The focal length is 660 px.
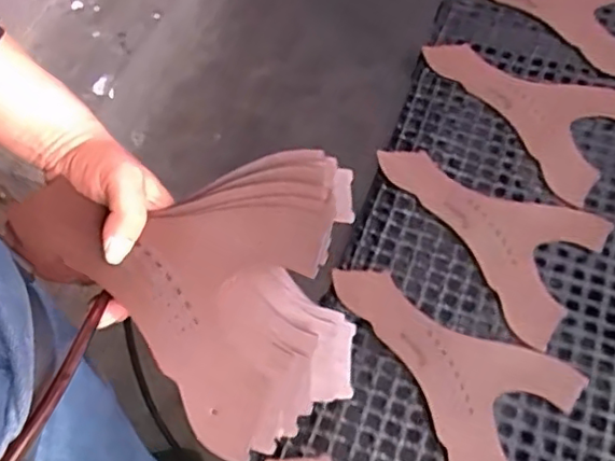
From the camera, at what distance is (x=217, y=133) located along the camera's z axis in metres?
1.60

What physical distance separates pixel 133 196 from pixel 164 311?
2.96 inches

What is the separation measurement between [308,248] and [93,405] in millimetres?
170

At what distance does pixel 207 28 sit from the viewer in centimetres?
169.3

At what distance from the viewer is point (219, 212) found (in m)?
0.42

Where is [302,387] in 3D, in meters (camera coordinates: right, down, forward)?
(-0.005, 0.099, 0.414)

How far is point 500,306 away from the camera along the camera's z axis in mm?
633

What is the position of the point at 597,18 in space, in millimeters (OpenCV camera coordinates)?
(326, -241, 842)

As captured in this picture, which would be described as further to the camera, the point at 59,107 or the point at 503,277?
the point at 503,277

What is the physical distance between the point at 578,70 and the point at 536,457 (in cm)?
44.9

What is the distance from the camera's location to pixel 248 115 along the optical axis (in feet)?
5.38

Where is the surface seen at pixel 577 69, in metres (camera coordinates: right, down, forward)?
(0.293, -0.176, 0.803)

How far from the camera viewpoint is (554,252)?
2.197 feet

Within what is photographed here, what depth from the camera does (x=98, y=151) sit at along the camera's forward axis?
42.3 centimetres

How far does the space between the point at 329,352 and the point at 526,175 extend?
0.38 meters

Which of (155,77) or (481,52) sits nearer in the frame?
(481,52)

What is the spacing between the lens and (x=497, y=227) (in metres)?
0.68

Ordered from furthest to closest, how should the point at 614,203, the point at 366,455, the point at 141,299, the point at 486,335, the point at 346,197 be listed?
the point at 614,203 → the point at 486,335 → the point at 366,455 → the point at 346,197 → the point at 141,299

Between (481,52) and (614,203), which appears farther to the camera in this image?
(481,52)

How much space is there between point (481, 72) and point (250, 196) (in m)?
0.44

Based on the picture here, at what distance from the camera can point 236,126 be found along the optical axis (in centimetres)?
161.8

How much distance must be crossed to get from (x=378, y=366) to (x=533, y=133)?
31.7cm

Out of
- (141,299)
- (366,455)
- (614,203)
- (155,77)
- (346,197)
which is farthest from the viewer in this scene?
(155,77)
